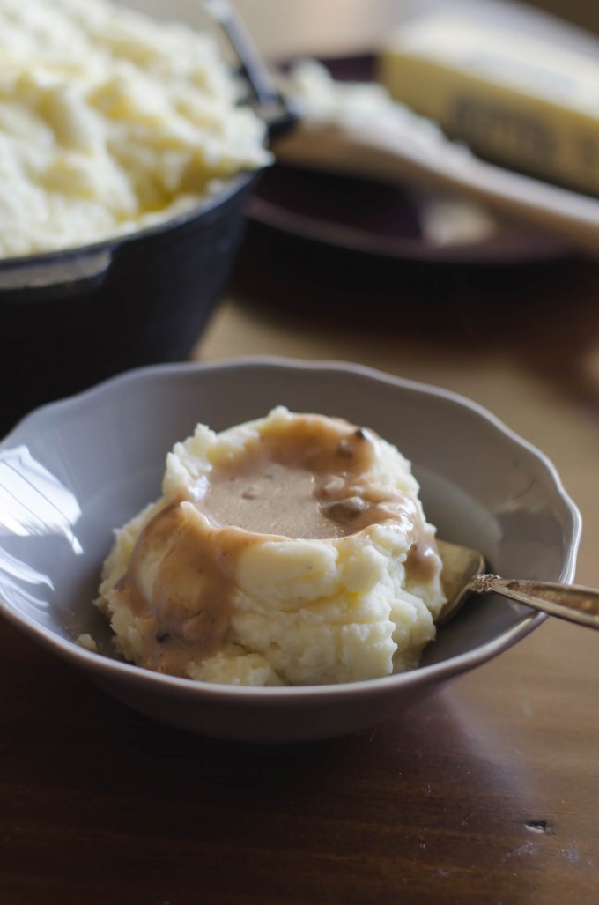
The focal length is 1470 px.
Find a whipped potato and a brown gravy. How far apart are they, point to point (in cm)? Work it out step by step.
Whipped potato: pixel (277, 559), depth ≈ 39.8 cm
Brown gravy: pixel (240, 518), depth ≈ 43.1 cm
Gap in the image plane ≈ 1.5 cm
Depth gap = 43.1 − 39.8 = 3.3 cm
Total distance = √(gap in the image plane² + depth gap²) = √(1.5² + 3.3²) = 3.6 cm
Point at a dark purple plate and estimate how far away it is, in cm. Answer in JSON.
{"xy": [378, 214], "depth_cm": 71.6}
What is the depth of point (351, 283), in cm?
67.4
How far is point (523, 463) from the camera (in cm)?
46.3
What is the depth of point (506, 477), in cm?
46.6
